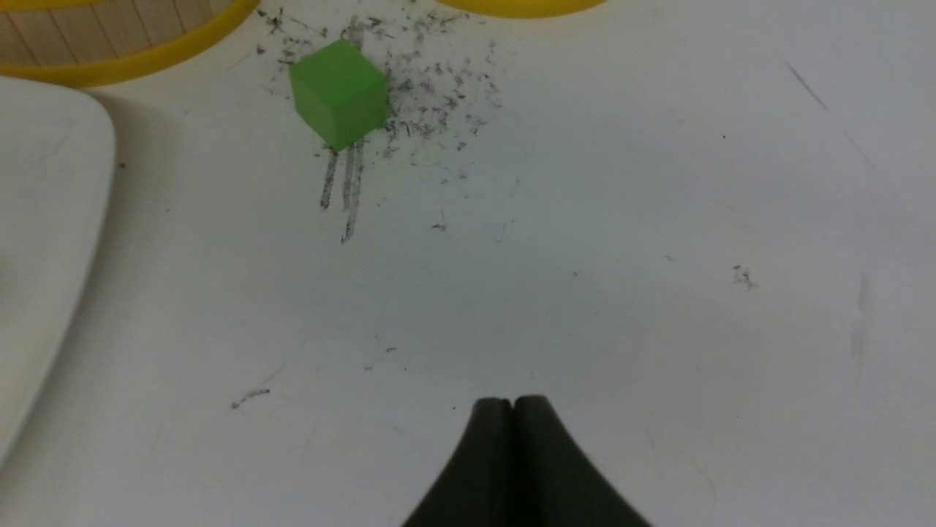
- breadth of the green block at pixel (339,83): 4.8 centimeters
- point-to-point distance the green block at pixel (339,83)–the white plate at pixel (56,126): 13.2 centimeters
